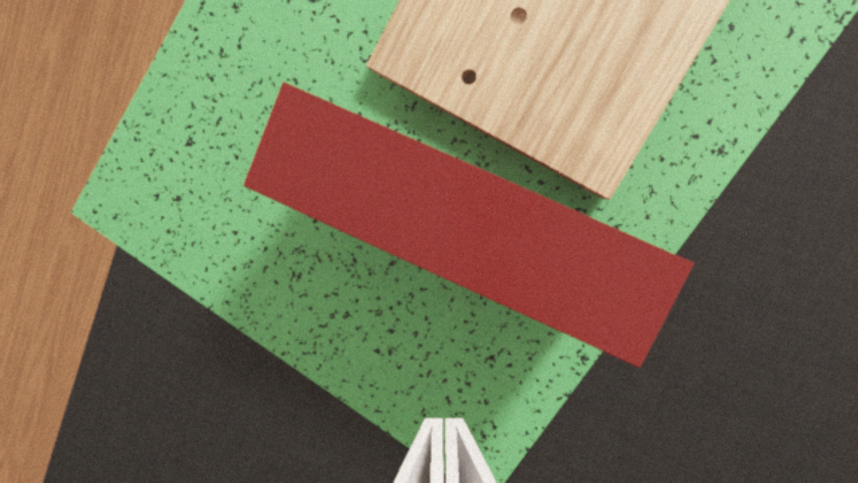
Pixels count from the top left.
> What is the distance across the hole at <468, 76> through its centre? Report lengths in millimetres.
10mm
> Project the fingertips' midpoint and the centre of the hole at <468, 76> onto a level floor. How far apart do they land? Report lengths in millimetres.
128mm
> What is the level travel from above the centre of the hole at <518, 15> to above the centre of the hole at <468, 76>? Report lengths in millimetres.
50mm
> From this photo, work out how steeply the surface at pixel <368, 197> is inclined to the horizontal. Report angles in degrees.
0 degrees
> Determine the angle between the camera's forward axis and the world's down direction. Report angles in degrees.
9 degrees
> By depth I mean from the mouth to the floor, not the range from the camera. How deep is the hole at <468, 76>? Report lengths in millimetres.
18mm
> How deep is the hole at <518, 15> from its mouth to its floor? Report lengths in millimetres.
7mm
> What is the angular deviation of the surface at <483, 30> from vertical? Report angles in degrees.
90 degrees
